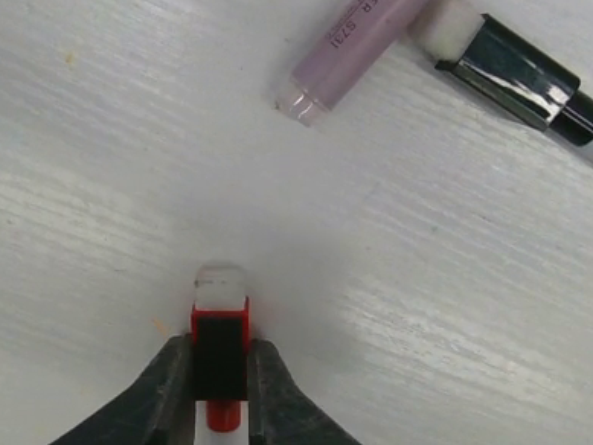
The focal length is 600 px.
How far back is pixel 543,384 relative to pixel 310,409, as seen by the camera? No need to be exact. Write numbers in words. six centimetres
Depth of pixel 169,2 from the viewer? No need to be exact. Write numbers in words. twelve centimetres
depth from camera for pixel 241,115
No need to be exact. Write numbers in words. thirteen centimetres
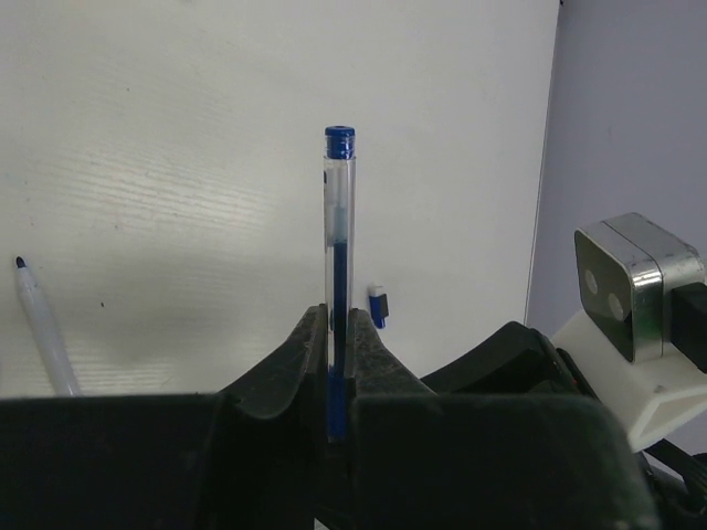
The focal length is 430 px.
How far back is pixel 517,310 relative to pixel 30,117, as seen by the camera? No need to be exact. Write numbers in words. forty-four centimetres
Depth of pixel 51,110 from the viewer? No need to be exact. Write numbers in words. twenty-two centimetres
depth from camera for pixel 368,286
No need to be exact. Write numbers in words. forty-one centimetres
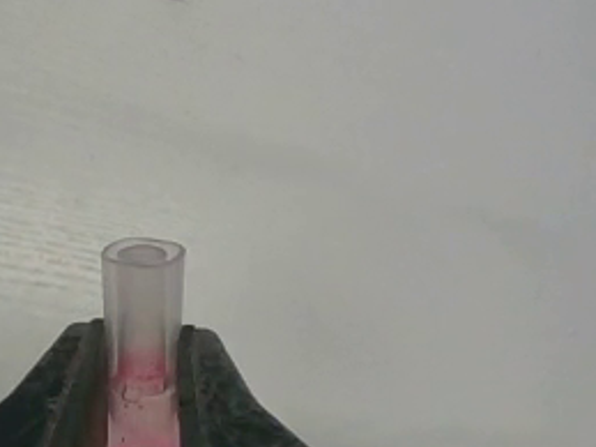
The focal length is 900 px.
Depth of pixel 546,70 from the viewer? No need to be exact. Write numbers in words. fifty centimetres
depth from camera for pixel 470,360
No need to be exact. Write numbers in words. forty-four centimetres
